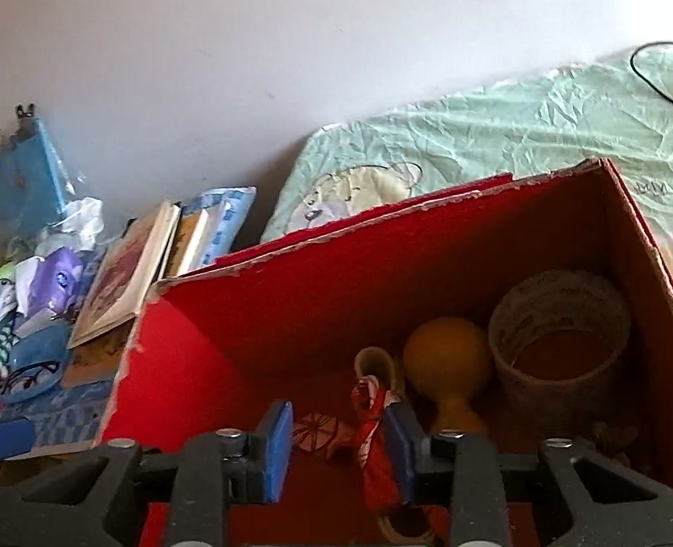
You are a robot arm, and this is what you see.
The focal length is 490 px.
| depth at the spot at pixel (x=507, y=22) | 0.501 m. |
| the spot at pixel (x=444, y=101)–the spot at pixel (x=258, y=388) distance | 0.414 m. |
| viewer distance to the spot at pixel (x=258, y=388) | 0.381 m. |
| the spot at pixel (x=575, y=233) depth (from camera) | 0.246 m. |
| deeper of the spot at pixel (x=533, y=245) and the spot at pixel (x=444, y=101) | The spot at pixel (x=444, y=101). |
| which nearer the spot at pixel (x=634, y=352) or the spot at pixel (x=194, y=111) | The spot at pixel (x=634, y=352). |
